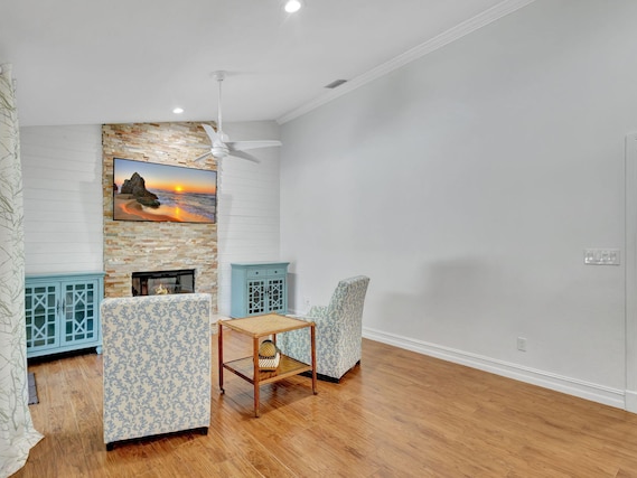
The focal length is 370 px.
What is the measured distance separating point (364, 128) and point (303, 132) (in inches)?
54.5

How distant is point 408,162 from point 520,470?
3328mm

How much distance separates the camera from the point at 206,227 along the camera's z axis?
5801 millimetres

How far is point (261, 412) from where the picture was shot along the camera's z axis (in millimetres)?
2890

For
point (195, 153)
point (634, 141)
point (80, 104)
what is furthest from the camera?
point (195, 153)

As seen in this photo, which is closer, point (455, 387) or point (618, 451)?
point (618, 451)

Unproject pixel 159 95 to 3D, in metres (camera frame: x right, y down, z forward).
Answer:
(-1.80, -1.62, 4.10)

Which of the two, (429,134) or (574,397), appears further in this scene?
(429,134)

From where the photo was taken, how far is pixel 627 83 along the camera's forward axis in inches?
121

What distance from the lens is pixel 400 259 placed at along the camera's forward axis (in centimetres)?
469

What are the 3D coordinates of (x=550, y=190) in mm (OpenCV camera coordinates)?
(2107, -439, 3467)

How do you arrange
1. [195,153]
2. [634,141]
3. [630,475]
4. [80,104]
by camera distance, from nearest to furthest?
[630,475], [634,141], [80,104], [195,153]

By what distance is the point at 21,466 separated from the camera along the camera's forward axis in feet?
6.97

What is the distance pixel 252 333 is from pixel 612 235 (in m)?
3.02

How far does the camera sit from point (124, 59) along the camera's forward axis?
3003 mm

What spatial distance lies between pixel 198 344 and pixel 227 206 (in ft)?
12.8

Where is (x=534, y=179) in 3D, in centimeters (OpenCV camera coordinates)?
(202, -56, 356)

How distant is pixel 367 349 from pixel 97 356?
3.20 metres

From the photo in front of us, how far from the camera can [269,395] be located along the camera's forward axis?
3.22 m

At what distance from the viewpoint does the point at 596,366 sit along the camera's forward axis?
126 inches

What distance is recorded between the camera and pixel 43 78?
2.98 m

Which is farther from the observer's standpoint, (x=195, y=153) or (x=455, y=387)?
(x=195, y=153)

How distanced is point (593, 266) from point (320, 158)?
3.83 m
